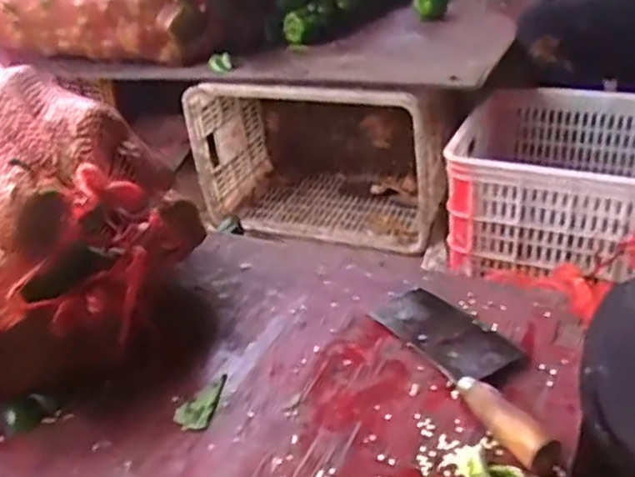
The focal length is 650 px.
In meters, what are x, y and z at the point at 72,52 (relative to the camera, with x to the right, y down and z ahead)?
(-0.572, -0.432, 1.508)

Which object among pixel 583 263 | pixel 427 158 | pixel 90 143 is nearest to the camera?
pixel 90 143

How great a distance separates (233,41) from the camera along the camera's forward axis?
149.6 centimetres

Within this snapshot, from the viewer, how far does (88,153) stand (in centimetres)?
66.1

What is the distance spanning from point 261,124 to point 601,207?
0.87 m

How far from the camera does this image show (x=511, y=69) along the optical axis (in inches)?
49.95

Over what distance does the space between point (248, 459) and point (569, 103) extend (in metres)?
1.07

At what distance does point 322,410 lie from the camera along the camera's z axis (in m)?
0.58

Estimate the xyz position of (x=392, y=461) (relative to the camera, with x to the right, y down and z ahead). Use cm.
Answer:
(6.0, 17.9, 52.0)

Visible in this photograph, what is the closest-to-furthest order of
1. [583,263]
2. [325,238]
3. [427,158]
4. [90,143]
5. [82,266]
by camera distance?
[82,266] < [90,143] < [583,263] < [427,158] < [325,238]

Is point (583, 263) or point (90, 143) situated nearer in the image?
point (90, 143)

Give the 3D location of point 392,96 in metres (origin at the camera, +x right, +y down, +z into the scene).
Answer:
(0.138, -0.260, 1.185)

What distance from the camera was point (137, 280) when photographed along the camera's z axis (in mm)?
605

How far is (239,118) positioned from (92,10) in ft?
1.30

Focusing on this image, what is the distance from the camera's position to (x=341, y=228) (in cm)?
142.4

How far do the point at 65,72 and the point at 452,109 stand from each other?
945 mm

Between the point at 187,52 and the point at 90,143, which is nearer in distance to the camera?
the point at 90,143

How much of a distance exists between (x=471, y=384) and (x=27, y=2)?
137.2 cm

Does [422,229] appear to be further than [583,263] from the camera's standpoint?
Yes

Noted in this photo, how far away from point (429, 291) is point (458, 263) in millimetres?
530

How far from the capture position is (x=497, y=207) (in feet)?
3.62

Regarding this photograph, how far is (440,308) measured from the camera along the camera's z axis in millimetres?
676

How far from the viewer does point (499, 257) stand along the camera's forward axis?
1.16 metres
